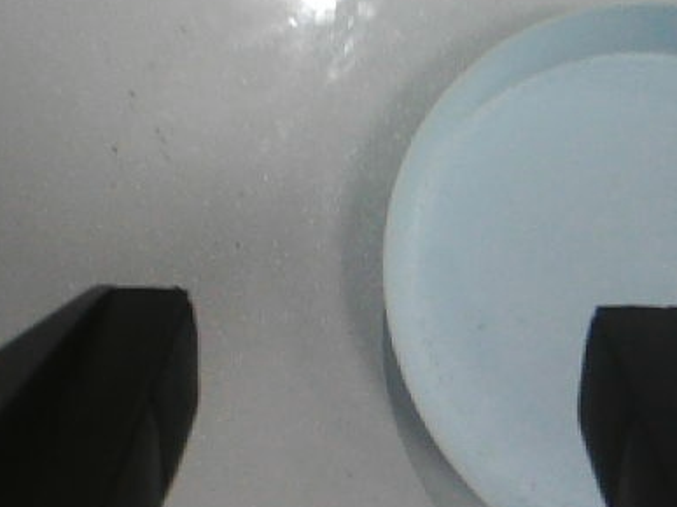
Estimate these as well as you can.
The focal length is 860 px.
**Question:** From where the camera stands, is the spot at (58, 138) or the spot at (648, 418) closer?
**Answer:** The spot at (648, 418).

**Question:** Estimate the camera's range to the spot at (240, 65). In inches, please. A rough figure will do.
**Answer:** Approximately 11 inches.

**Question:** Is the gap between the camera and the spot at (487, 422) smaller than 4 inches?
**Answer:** No.

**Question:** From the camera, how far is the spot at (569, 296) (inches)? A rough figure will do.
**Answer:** Approximately 11 inches.

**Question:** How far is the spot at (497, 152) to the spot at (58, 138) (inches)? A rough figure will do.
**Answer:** Approximately 6 inches.

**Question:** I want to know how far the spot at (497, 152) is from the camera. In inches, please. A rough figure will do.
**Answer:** Approximately 11 inches.

